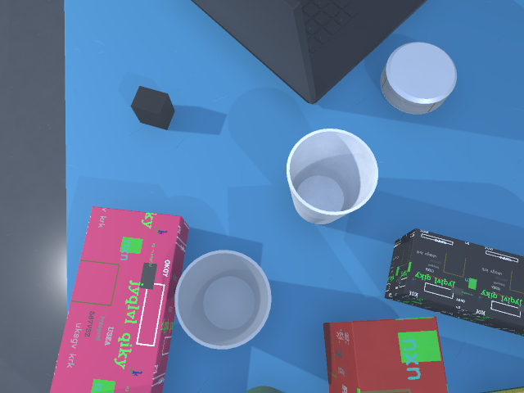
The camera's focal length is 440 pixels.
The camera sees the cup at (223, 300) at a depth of 47.6 centimetres.
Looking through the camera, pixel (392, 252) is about 49.4 centimetres away.
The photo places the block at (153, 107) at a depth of 49.9 centimetres.
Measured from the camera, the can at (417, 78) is 51.9 centimetres away.
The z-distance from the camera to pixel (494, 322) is 42.8 centimetres.
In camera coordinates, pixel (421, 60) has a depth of 52.6 centimetres.
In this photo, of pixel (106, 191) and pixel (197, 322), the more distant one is pixel (106, 191).
